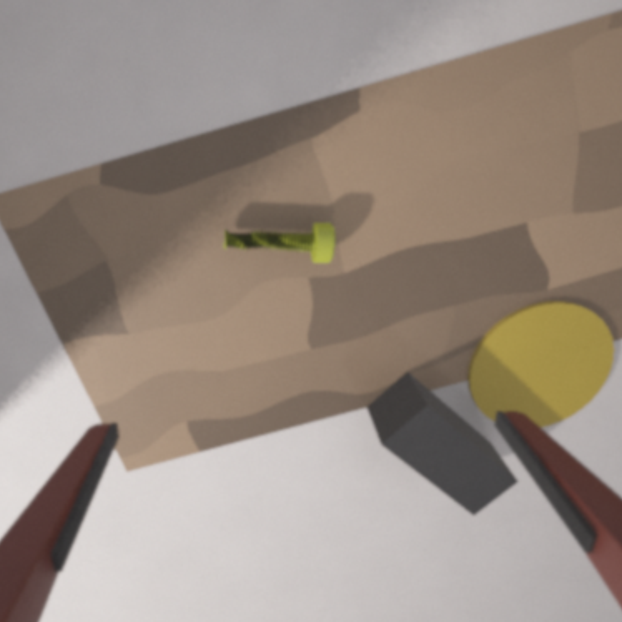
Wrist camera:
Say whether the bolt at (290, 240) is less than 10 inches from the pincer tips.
yes

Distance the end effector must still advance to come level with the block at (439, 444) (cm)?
Around 12.9 centimetres forward.

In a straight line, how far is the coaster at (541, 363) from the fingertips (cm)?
25.5 centimetres, roughly.

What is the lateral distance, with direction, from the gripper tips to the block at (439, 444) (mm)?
Something like 98 millimetres to the right.

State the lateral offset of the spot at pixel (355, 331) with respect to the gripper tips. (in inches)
1.9 inches to the right, more or less.

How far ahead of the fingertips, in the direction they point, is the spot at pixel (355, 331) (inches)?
6.4 inches from the fingertips.

